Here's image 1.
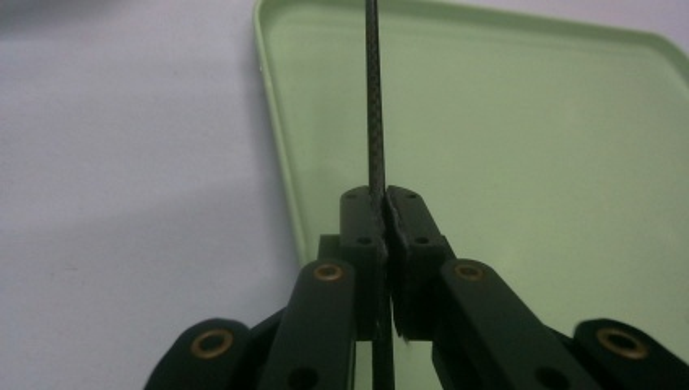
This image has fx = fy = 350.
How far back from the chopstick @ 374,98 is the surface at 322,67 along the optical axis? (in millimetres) 52mm.
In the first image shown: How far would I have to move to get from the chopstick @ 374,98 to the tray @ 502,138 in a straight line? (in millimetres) Best guess: 108mm.
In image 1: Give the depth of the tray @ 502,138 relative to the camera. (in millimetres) Around 198mm.
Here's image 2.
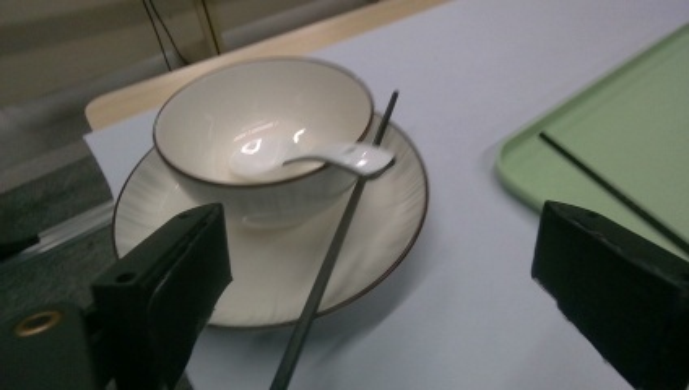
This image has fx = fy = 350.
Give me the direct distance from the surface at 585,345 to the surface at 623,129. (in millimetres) That's roughly 195mm.
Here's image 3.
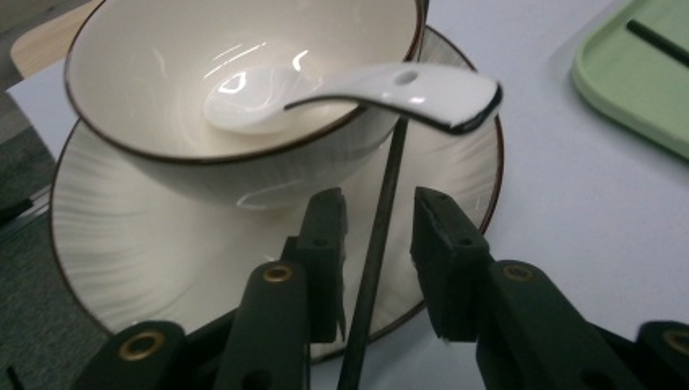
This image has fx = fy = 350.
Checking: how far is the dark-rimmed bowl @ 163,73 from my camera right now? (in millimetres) I'd say 139mm.
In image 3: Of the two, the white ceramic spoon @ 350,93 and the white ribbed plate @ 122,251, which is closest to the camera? Closer: the white ceramic spoon
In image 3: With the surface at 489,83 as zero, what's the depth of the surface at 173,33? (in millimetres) 68mm more distance.
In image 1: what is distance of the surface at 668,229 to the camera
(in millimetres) About 217mm.
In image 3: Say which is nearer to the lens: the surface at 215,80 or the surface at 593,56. the surface at 215,80
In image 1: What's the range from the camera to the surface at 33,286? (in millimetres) Somewhere near 105mm.
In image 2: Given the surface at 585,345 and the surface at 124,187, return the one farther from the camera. The surface at 124,187 is farther.
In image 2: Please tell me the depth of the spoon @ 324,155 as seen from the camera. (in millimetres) Estimated at 155mm.
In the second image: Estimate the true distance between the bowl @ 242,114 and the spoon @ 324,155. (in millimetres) Close to 96mm.
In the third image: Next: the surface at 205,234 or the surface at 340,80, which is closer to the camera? The surface at 340,80 is the nearer one.
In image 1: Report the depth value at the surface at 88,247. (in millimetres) Around 113mm.
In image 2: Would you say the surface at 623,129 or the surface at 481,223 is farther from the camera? I think the surface at 623,129.
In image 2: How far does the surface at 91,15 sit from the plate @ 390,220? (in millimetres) Close to 1369mm.
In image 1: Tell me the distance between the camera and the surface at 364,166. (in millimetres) I'd estimate 159mm.
